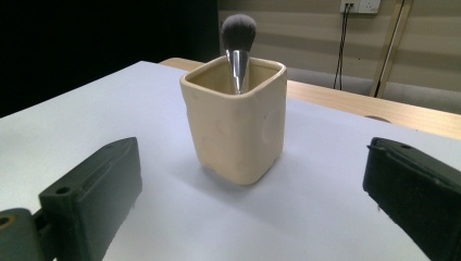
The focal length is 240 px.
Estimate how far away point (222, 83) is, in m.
0.265
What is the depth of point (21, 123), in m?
0.406
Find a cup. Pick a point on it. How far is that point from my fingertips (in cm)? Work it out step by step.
Where the fingertips would meet: pixel (248, 143), depth ≈ 11.2 cm
Cup: pixel (236, 131), depth ≈ 19.9 cm
Ahead = object depth - fingertip depth = 19.9 - 11.2 = 8.7 cm
Right of the fingertips ≈ -0.3 cm
Down from the fingertips ≈ -0.6 cm
Total distance = √(ahead² + right² + down²) = √(8.7² + (-0.3)² + (-0.6)²) = 8.7 cm
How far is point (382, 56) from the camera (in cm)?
120.5
